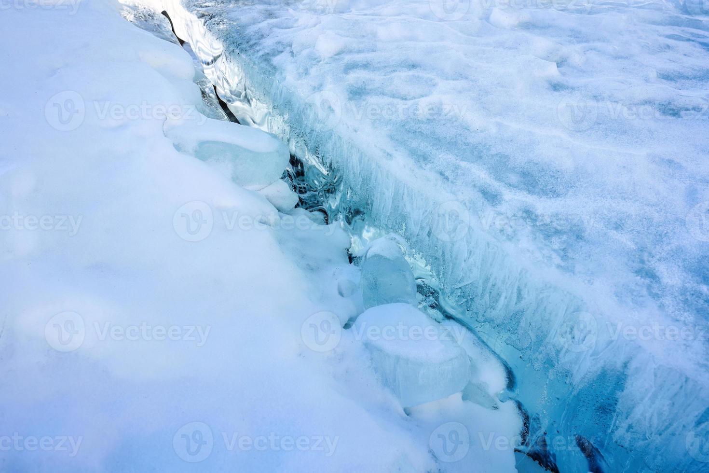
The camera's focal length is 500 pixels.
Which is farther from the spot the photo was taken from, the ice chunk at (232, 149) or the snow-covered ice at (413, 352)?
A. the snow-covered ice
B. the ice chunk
B
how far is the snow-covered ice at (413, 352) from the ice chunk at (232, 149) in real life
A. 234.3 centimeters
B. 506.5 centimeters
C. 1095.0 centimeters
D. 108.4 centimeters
D
